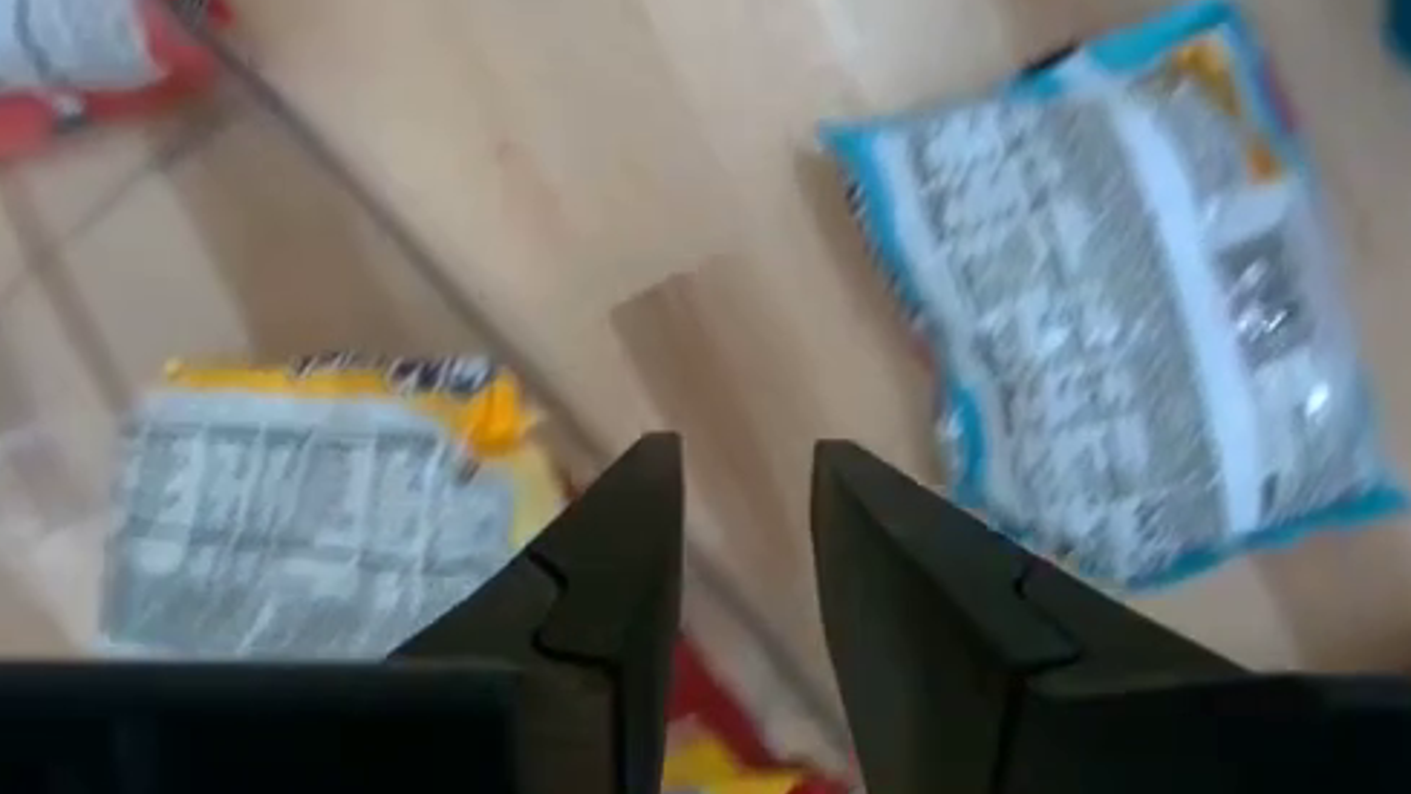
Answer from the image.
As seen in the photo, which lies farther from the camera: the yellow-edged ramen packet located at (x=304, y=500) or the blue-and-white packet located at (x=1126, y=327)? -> The blue-and-white packet
